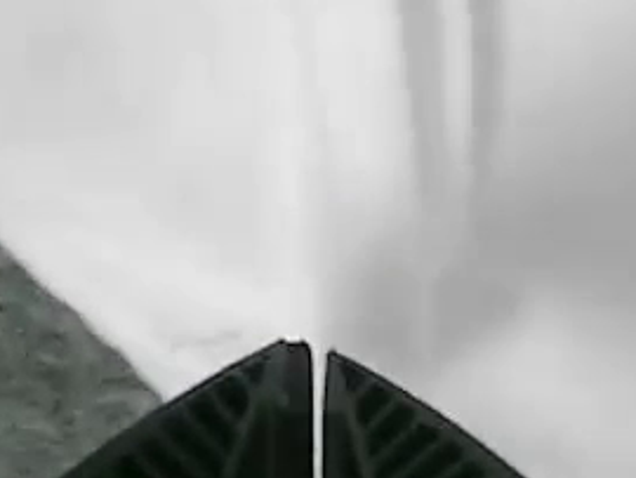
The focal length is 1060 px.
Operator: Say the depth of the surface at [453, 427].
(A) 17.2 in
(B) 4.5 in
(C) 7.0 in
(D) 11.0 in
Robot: B
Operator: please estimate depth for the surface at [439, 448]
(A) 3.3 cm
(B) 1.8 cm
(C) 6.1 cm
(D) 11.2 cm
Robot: D
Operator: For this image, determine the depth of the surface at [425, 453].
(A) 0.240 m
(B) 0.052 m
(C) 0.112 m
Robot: C
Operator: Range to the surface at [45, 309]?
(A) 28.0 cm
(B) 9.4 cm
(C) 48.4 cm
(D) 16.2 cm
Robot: D
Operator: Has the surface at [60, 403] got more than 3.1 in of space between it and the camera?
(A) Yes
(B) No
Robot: A
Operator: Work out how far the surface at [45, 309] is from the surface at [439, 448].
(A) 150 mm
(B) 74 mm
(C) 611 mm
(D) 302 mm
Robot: B
